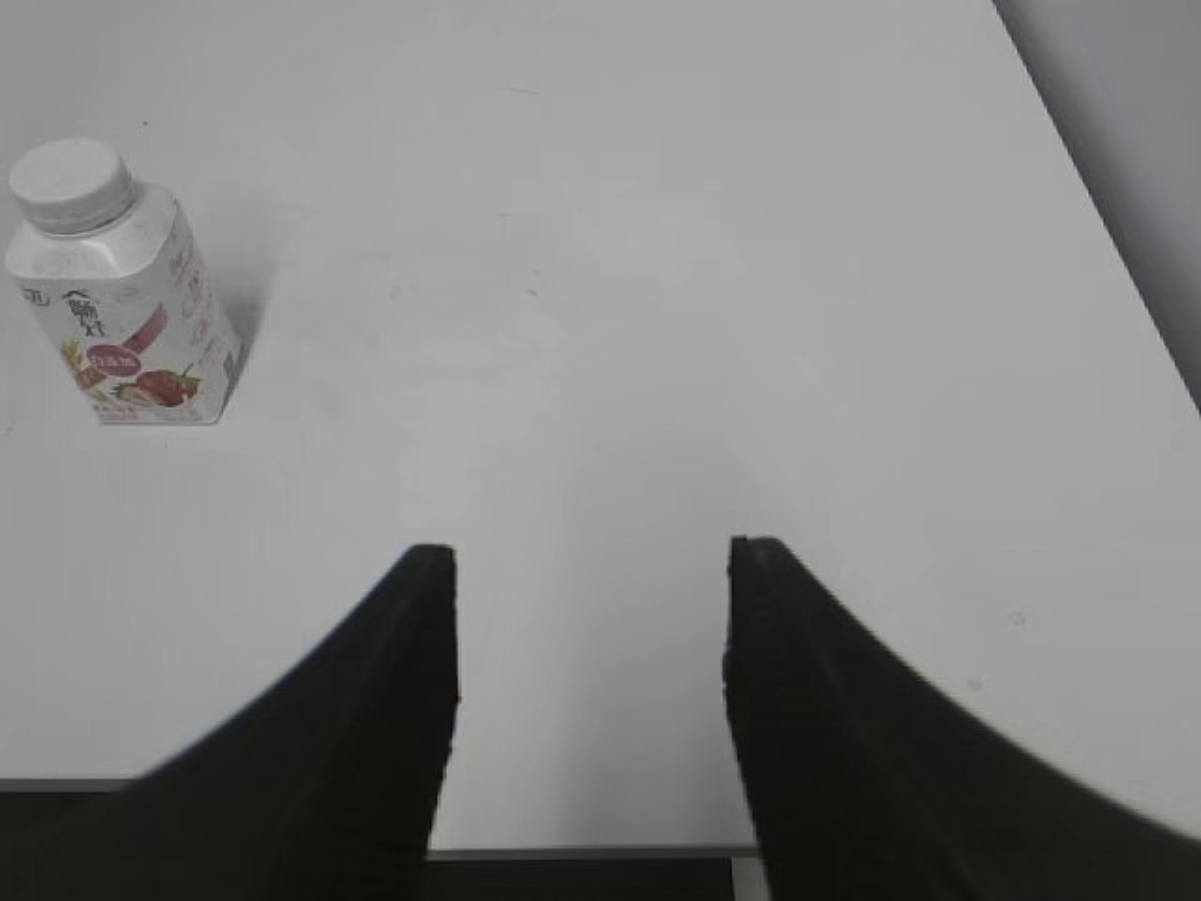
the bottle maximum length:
126 millimetres.
